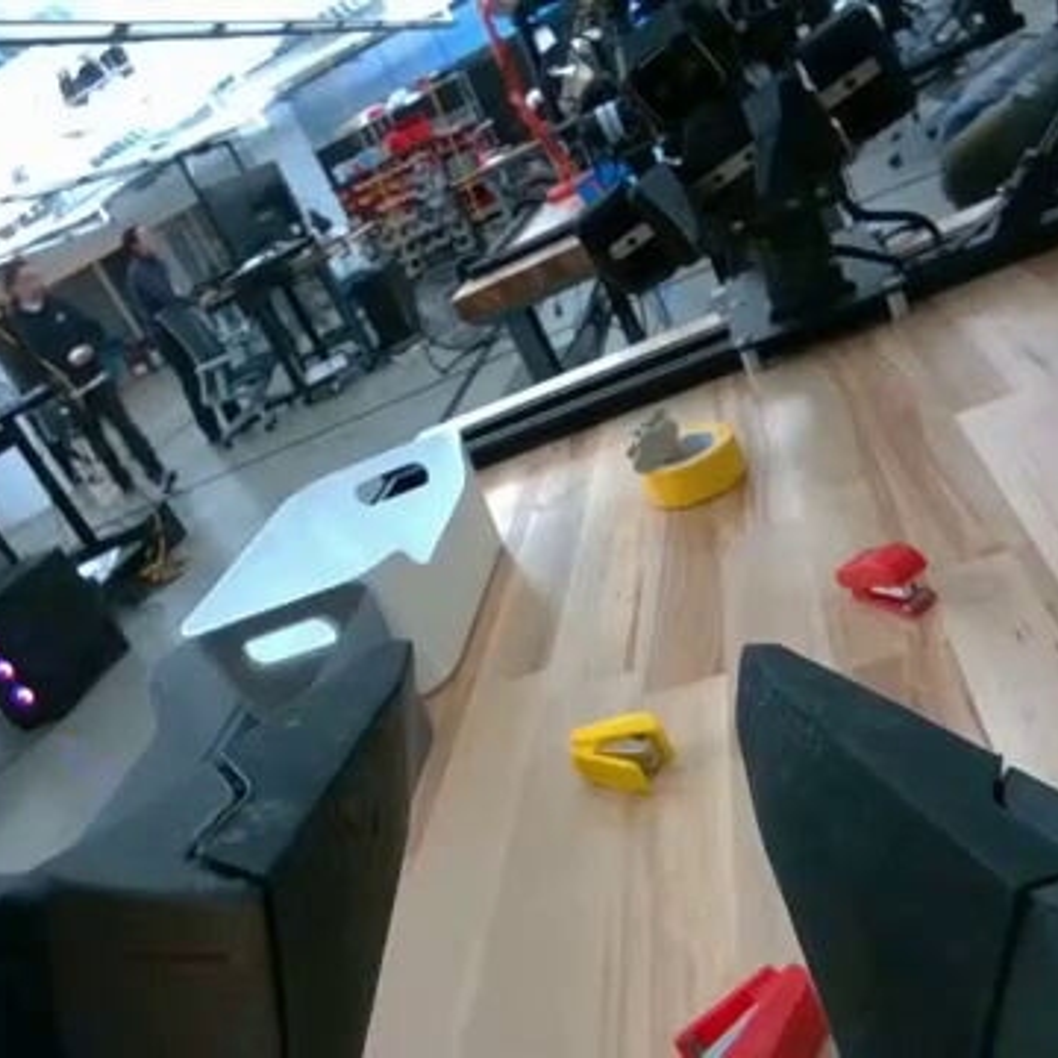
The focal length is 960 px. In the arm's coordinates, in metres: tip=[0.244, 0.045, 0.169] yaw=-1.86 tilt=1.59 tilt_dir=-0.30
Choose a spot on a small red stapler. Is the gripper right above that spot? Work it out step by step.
Small red stapler: at (883, 574)
Where the gripper would land: below the picture
Error right in the picture ≈ 0.094 m
Error up in the picture ≈ 0.277 m
Picture right, in the arm's axes = (cos(yaw), sin(yaw)) = (cos(-1.86), sin(-1.86)) = (-0.285, -0.958)
Picture up, in the arm's axes = (-sin(yaw), cos(yaw)) = (0.958, -0.285)
Move = error right · picture right + error up · picture up = 0.094 · (-0.285, -0.958) + 0.277 · (0.958, -0.285) = (0.239, -0.169) m
New position = tip + move = (0.244, 0.045) + (0.239, -0.169) = (0.483, -0.124) m
Length of the move = √(0.239² + (-0.169)²) = 0.293 m
Lined up (within 0.02 m)? 0.293 ≥ 0.02, so no
